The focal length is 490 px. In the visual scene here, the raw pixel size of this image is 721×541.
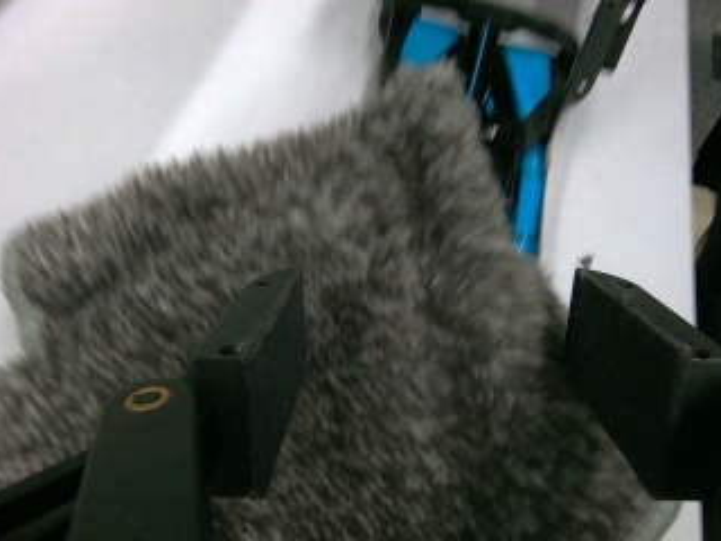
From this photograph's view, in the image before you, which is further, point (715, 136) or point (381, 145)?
point (715, 136)

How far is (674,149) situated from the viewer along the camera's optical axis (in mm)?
193

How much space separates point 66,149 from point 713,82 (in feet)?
4.721

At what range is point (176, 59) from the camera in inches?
7.99

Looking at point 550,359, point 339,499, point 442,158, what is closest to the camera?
point 550,359

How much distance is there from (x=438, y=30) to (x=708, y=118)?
124.8 cm

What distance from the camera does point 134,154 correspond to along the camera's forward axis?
183mm

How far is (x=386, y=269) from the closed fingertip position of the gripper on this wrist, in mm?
35

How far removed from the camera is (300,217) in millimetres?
154

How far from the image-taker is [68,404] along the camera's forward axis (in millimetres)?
124

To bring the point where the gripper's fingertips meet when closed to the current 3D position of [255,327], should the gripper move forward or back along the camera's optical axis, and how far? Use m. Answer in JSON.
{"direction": "back", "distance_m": 0.037}

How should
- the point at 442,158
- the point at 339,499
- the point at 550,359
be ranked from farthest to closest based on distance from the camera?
the point at 442,158, the point at 339,499, the point at 550,359

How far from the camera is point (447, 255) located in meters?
0.140

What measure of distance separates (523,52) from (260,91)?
102 millimetres

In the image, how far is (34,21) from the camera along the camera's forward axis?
20.8 centimetres

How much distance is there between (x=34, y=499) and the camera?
2.45 inches

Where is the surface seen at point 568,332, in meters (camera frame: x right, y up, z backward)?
(0.044, -0.013, -0.101)

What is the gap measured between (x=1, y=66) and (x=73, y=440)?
15.9cm

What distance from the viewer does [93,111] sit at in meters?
0.190

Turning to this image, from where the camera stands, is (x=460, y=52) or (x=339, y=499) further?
(x=460, y=52)

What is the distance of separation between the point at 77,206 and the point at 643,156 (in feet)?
0.700

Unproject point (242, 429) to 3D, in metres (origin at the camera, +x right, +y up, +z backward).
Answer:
(-0.016, -0.022, -0.068)

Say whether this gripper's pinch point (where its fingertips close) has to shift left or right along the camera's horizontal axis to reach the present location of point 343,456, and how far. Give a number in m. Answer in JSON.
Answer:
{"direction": "left", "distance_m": 0.022}

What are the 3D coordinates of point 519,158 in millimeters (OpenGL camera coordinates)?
(50, 35, -151)

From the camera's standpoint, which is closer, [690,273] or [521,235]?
[521,235]

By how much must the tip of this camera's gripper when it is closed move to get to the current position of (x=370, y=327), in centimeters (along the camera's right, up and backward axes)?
(-1.5, -0.9, -2.8)

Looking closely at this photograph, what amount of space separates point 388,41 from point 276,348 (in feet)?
0.437
